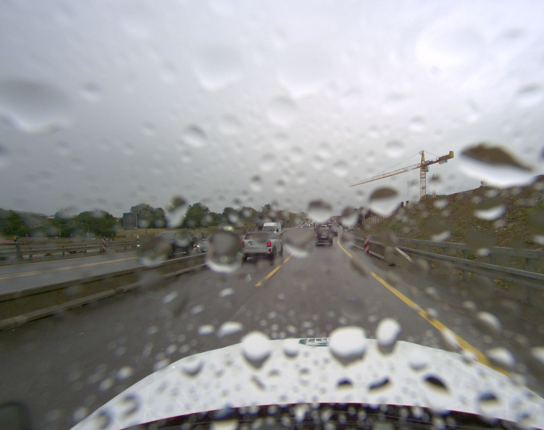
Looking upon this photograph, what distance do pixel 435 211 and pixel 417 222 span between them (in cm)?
209

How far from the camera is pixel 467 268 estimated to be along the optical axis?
270 inches

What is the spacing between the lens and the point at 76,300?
21.9 ft

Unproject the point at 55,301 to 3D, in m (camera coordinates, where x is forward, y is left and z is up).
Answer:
(6.27, 4.15, -1.70)

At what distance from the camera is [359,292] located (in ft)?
50.8

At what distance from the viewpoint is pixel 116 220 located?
2485 cm

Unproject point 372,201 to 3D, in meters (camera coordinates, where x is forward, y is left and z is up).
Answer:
(15.89, -5.99, 0.80)

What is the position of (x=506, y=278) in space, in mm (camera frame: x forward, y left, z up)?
(5258, -5036, -1333)

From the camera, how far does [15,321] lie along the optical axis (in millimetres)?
5637

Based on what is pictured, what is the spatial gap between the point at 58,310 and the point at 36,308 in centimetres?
37

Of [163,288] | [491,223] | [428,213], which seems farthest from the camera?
[428,213]

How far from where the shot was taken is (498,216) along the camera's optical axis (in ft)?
48.8

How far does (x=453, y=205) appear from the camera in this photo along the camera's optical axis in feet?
77.7

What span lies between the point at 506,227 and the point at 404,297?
40.0 feet

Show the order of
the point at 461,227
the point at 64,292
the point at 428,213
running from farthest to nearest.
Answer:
the point at 428,213 > the point at 461,227 > the point at 64,292

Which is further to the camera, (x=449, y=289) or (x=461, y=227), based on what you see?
(x=461, y=227)

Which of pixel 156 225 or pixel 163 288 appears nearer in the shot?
pixel 163 288

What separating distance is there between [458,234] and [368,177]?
23.7 ft

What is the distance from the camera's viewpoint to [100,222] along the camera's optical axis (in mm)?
24424

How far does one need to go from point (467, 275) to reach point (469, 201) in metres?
15.9

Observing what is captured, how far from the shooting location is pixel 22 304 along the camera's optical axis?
5651mm

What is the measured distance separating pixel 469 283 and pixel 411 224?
2221 cm
